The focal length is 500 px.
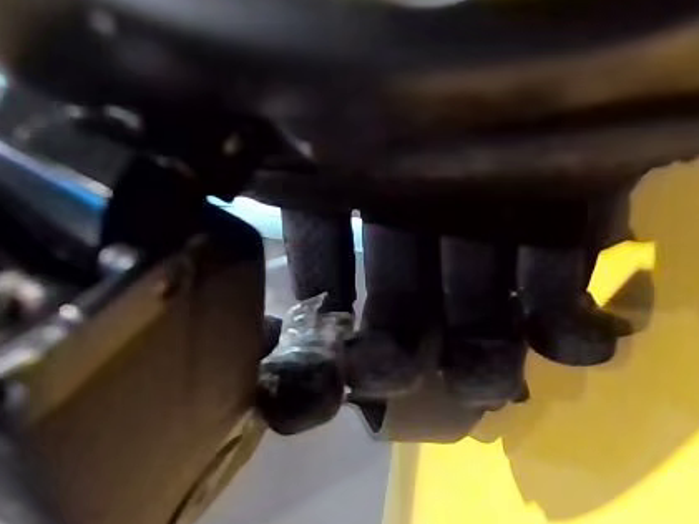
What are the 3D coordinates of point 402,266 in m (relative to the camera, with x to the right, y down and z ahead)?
(0.012, 0.001, 0.107)

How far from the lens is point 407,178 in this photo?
0.222ft

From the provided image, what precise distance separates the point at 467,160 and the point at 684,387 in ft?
0.269

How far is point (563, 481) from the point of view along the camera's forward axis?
0.132m

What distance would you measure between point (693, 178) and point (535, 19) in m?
0.092

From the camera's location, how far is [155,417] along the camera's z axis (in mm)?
67

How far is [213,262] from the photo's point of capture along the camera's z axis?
68 millimetres

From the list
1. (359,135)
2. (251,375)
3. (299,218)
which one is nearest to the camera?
(359,135)

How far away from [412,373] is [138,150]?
68mm

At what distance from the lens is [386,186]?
73 mm

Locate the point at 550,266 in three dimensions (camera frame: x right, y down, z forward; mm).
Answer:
(44, 1, 105)

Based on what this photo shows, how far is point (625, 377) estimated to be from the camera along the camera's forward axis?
0.392 ft

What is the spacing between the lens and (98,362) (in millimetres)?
55

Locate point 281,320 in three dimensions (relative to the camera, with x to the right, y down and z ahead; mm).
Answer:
(-16, 15, 124)

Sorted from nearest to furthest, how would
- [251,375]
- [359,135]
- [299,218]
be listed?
[359,135]
[251,375]
[299,218]

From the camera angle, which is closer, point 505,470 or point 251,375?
point 251,375

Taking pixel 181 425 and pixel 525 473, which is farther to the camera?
pixel 525 473

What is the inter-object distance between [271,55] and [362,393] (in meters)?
0.076

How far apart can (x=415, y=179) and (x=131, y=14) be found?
36 mm

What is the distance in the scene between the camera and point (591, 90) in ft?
0.161

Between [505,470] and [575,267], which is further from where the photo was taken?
[505,470]

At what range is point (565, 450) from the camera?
13.4cm
